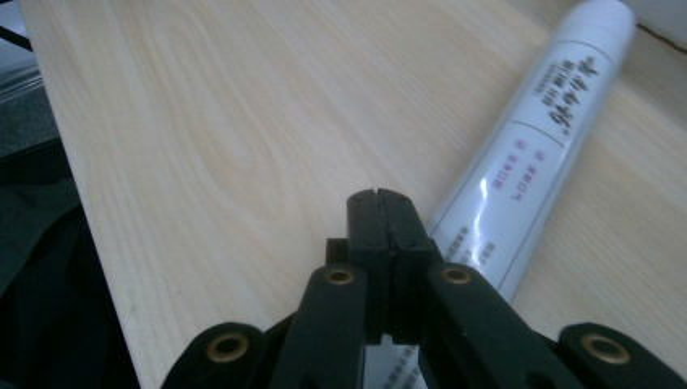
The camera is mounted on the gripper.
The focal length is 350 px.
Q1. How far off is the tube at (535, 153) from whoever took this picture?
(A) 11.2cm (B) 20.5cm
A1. (A)

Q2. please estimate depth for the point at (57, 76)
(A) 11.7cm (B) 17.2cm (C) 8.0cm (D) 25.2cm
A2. (B)

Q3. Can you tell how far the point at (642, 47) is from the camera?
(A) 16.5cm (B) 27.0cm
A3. (A)

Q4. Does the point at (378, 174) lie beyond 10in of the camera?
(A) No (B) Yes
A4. (A)

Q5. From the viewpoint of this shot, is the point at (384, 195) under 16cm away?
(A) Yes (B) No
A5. (A)

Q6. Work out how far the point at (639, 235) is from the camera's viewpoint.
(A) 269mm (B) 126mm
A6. (B)

